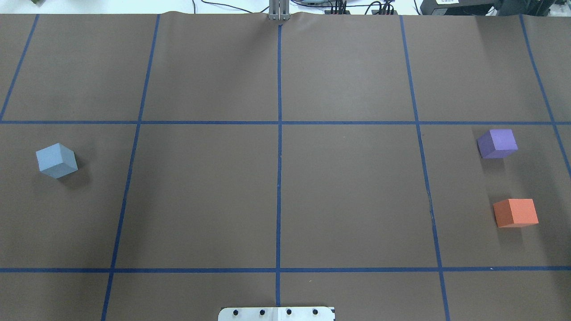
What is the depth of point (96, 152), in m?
0.861
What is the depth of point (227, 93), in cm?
93.4
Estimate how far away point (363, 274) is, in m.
0.759
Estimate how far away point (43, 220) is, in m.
0.791
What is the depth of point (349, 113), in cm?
91.3
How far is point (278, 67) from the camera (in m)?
0.974
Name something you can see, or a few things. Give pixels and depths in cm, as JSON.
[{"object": "black device on bench", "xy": [481, 7], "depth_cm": 113.3}, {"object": "orange foam block", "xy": [510, 212], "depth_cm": 75.9}, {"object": "purple foam block", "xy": [494, 144], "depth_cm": 82.2}]
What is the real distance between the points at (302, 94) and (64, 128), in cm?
69.6
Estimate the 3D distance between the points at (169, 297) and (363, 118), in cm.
69.4
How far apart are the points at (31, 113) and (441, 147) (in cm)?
118.6
